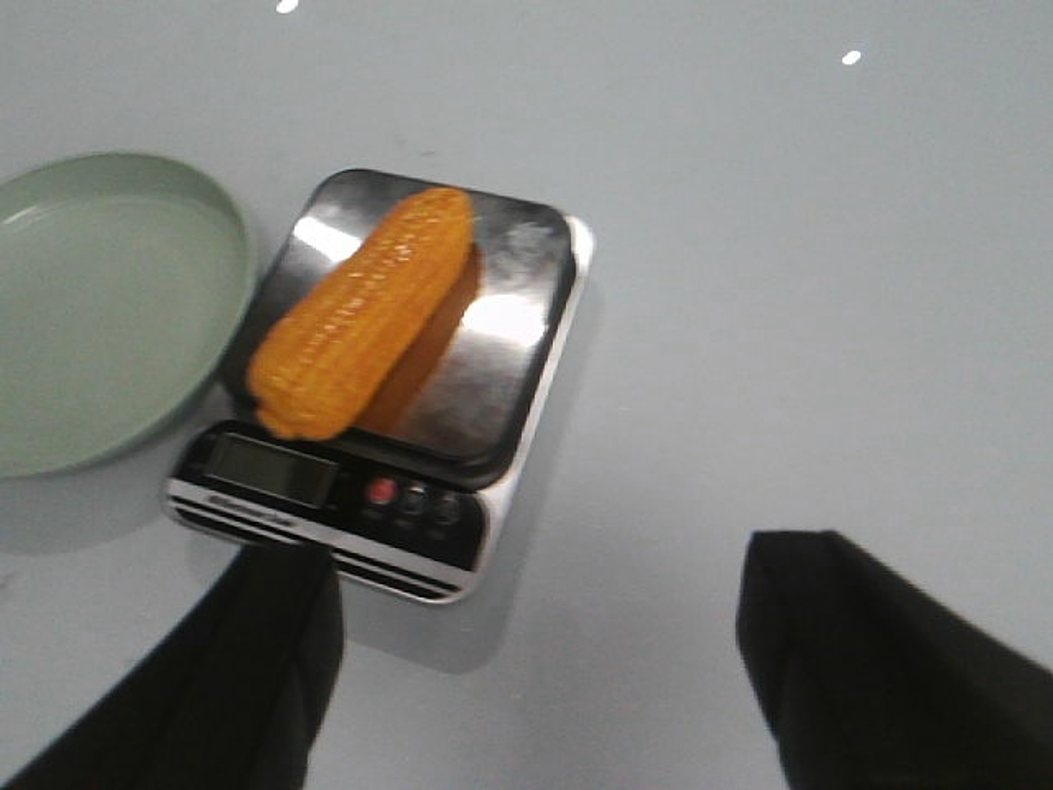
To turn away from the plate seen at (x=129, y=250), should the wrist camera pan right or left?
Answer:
right
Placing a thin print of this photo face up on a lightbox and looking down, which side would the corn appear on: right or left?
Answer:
left
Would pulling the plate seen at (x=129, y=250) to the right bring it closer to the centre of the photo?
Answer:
yes
